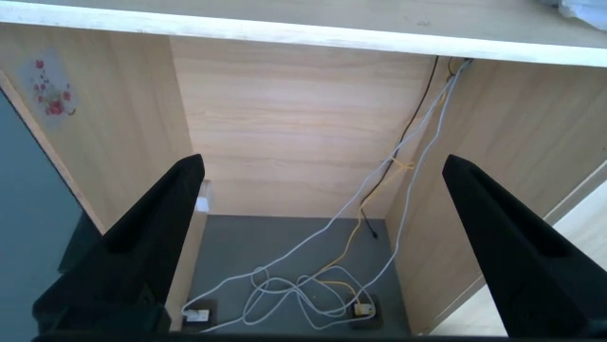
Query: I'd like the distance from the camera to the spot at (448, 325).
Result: Approximately 90.5cm
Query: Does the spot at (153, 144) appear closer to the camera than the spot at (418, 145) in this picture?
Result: Yes
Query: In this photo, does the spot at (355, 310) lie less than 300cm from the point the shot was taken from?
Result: Yes
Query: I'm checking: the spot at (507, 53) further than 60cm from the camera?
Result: No
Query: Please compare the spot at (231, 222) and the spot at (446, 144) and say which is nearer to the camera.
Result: The spot at (446, 144)
